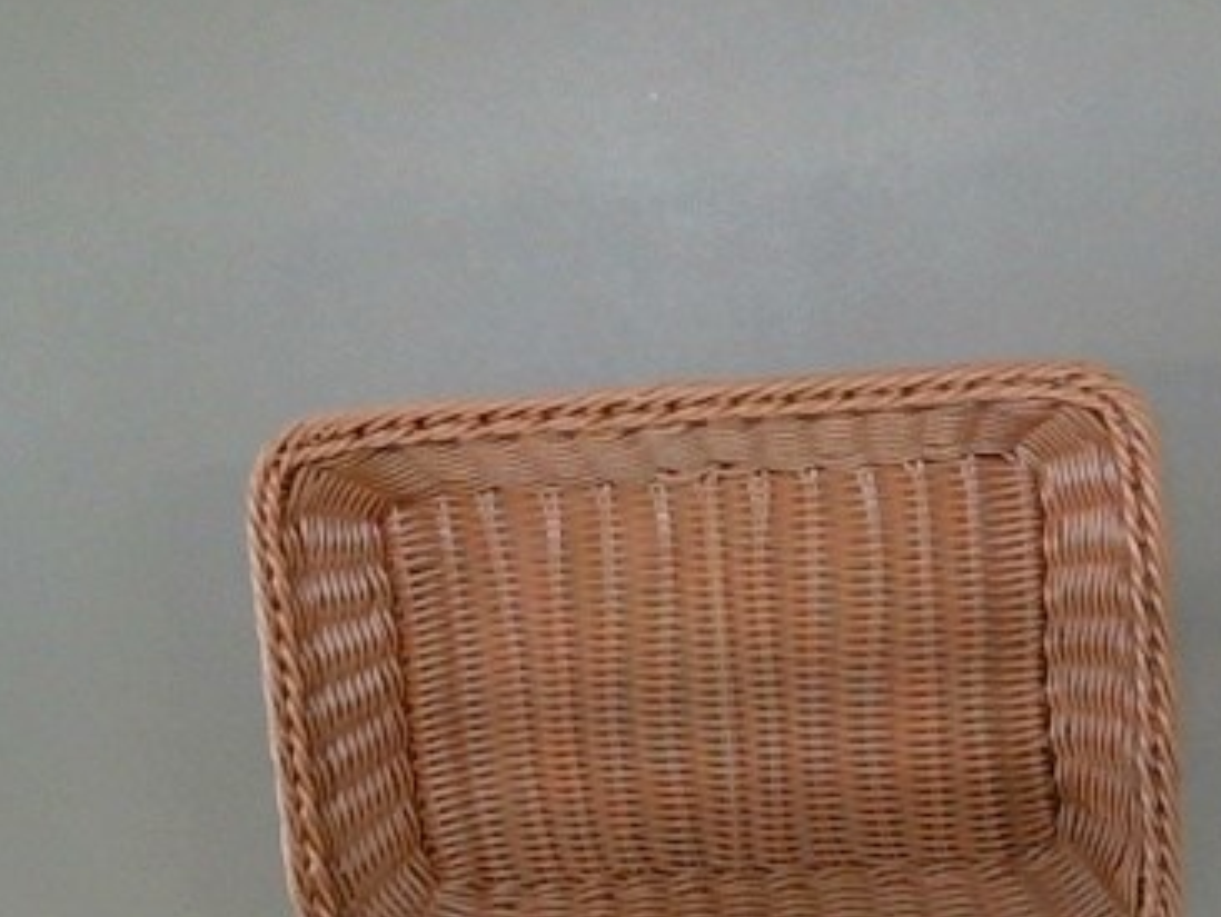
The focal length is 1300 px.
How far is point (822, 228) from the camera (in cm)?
53.5
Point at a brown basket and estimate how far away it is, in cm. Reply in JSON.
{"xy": [708, 695], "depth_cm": 54.6}
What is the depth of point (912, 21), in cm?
52.7
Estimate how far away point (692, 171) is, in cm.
53.5
